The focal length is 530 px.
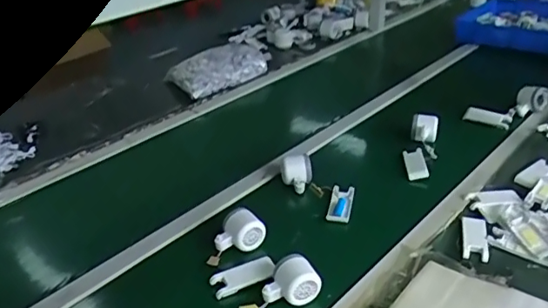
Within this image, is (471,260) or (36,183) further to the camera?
(36,183)

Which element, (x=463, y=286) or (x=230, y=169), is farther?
(x=230, y=169)

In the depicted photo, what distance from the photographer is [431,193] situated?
1.064 meters

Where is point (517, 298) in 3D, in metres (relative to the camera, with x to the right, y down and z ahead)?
(0.345, 0.205, 0.746)

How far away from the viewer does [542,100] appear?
128.1 cm

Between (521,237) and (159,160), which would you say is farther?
(159,160)

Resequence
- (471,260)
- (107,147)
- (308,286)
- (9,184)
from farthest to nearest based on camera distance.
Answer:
(107,147) > (9,184) > (471,260) > (308,286)

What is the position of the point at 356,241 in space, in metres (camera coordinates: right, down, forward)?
(0.151, 0.160, 0.969)

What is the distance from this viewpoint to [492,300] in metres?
0.759

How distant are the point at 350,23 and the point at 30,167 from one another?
106.9 cm

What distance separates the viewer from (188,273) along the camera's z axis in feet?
2.627

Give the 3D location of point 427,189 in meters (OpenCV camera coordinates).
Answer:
(0.308, 0.071, 1.058)

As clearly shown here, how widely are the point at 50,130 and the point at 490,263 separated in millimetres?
986

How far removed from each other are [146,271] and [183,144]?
507 mm

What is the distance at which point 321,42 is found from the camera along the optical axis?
173.2 centimetres

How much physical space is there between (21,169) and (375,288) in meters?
0.805

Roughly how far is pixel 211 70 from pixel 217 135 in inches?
10.23

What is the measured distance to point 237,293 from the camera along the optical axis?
80.7 cm

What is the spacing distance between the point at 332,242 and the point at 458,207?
0.239 meters

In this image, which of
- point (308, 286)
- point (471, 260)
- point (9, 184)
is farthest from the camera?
point (9, 184)

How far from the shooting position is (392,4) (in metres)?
2.023

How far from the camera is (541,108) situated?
129.9 cm

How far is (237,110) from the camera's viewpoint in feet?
4.320
